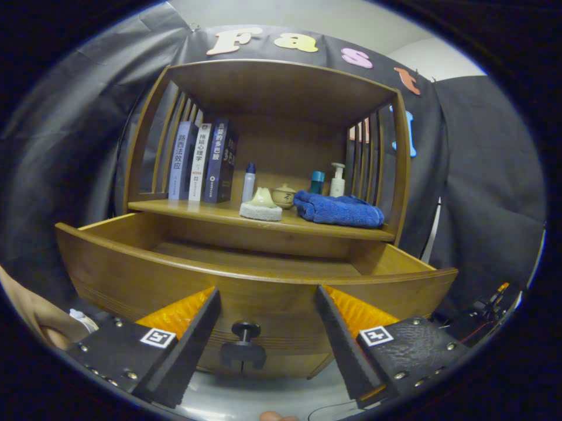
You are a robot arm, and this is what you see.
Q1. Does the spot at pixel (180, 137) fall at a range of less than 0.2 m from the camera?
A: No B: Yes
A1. A

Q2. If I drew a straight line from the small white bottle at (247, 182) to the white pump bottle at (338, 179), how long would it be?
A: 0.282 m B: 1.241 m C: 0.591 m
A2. A

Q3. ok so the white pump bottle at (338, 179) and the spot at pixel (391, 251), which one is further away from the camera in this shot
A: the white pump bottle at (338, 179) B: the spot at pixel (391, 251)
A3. A

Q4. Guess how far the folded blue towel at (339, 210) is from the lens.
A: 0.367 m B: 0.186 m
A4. A

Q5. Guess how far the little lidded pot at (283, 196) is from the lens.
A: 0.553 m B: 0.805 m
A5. A

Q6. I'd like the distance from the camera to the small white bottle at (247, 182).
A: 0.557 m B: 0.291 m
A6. A

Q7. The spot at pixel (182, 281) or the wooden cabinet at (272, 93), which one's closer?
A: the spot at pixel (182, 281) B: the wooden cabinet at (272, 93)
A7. A

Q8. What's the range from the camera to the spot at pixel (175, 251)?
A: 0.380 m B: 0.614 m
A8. A

